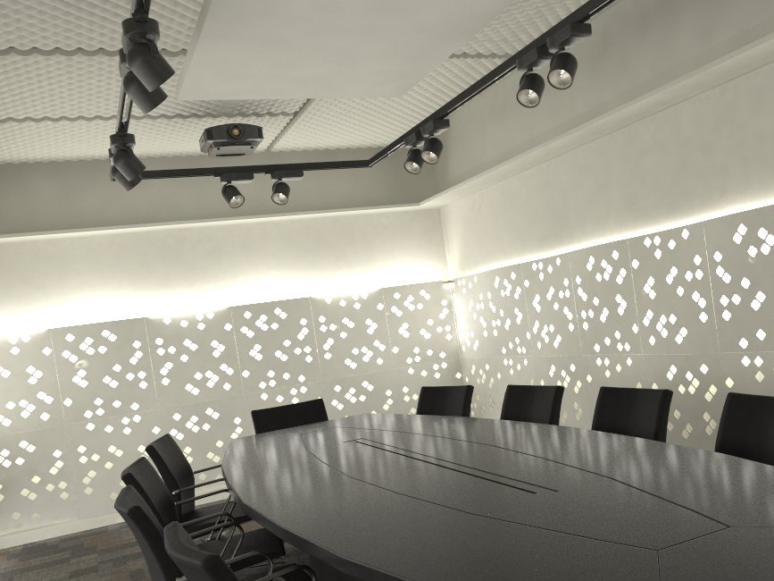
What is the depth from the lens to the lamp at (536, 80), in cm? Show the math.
Opposite edges: (541, 45), (525, 107)
Actual size across the view ≈ 24.3 cm
Size in pixels = sqrt((541 - 525)^2 + (107 - 45)^2) = 64 px
Focal length ≈ 790 px
Depth = focal length * actual size / size in pixels = 790 * 24.3 / 64 = 300.0 cm
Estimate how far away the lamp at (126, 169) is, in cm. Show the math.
Opposite edges: (111, 154), (135, 186)
Actual size across the view ≈ 17.9 cm
Size in pixels = sqrt((135 - 111)^2 + (186 - 154)^2) = 40 px
Depth = focal length * actual size / size in pixels = 790 * 17.9 / 40 = 353.5 cm
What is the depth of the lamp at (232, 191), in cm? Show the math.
Opposite edges: (236, 172), (236, 208)
Actual size across the view ≈ 19.5 cm
Size in pixels = 208 - 172 = 36 px
Depth = focal length * actual size / size in pixels = 790 * 19.5 / 36 = 427.9 cm
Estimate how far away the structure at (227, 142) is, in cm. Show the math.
Opposite edges: (199, 141), (263, 138)
Actual size across the view ≈ 37.9 cm
Size in pixels = sqrt((263 - 199)^2 + (141 - 138)^2) = 64 px
Depth = focal length * actual size / size in pixels = 790 * 37.9 / 64 = 467.8 cm
